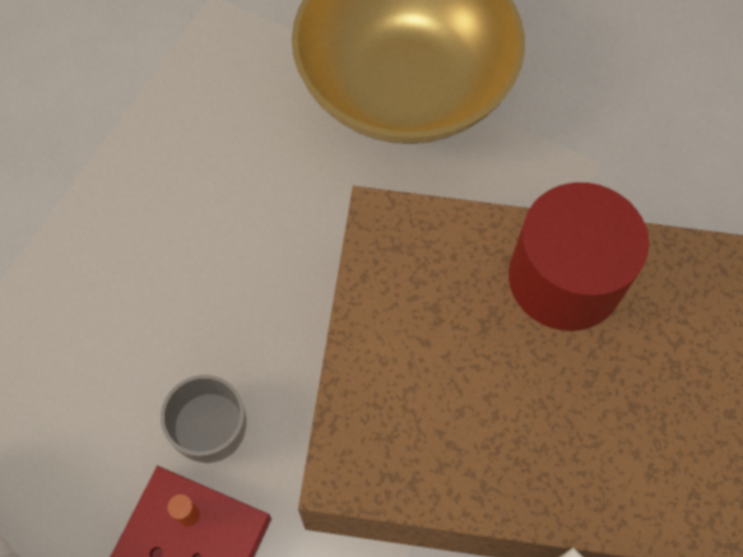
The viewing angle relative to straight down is 24°.
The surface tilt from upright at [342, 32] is 48°.
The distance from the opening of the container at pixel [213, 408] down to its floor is 1.9 centimetres.
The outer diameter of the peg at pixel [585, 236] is 4.7 centimetres.
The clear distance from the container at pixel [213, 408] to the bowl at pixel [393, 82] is 12.9 centimetres.
